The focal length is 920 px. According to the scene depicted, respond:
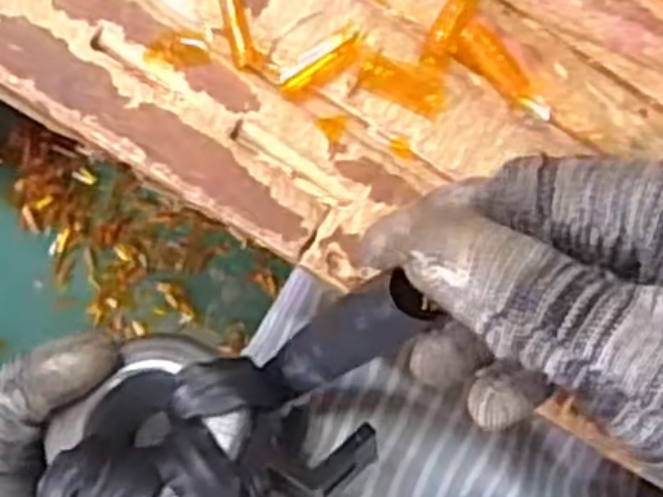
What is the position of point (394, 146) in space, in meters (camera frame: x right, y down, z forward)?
(0.017, -0.026, 0.239)

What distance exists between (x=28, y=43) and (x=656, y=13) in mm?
161

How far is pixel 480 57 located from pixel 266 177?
6.4cm

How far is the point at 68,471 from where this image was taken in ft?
0.950

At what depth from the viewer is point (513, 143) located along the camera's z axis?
0.238 meters

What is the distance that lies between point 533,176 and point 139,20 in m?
0.113

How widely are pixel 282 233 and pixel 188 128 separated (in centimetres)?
3.6

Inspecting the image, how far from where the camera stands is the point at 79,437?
0.994 ft

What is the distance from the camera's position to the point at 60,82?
0.244 m

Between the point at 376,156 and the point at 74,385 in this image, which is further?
the point at 74,385

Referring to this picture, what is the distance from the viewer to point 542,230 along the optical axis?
186 mm

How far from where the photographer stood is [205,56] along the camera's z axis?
0.243 meters

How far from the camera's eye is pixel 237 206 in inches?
9.38

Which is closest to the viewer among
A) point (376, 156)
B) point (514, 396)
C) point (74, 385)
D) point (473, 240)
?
point (473, 240)

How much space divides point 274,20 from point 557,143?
79mm

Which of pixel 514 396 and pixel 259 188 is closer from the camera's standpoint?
pixel 514 396

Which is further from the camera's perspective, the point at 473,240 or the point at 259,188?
the point at 259,188

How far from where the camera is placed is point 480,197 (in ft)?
0.634

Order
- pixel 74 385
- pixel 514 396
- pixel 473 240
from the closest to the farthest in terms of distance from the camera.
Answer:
pixel 473 240 < pixel 514 396 < pixel 74 385

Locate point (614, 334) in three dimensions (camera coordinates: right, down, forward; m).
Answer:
(0.052, 0.016, 0.163)

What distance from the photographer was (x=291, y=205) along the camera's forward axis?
239 mm

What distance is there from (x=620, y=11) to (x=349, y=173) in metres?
0.083

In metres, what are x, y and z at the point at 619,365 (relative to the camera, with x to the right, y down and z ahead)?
(0.052, 0.021, 0.161)
